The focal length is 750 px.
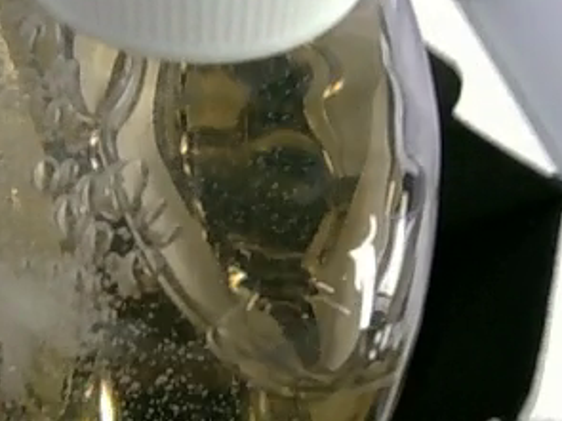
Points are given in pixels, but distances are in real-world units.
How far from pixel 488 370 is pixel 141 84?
16.3cm

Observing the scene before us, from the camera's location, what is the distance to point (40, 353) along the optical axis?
7.0cm

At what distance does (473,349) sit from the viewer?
0.206 m

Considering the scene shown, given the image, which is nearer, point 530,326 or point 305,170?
point 305,170

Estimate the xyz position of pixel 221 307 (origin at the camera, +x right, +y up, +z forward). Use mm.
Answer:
(-6, -9, 70)

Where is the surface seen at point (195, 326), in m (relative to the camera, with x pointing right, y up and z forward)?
(-0.008, -0.011, 0.070)

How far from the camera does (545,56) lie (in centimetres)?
76.6

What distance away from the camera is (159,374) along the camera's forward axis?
70 millimetres

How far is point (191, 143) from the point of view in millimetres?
67

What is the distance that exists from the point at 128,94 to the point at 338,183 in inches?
0.84

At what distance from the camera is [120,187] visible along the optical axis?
6.7 cm

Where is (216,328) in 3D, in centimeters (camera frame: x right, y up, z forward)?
(-0.6, -1.1, 7.0)

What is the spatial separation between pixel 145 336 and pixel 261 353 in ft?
0.037

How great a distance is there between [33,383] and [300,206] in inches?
1.23

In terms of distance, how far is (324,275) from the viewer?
7.2cm

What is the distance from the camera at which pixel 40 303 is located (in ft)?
0.228

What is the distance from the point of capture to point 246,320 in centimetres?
7.0

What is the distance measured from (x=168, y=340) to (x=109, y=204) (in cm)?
1.4
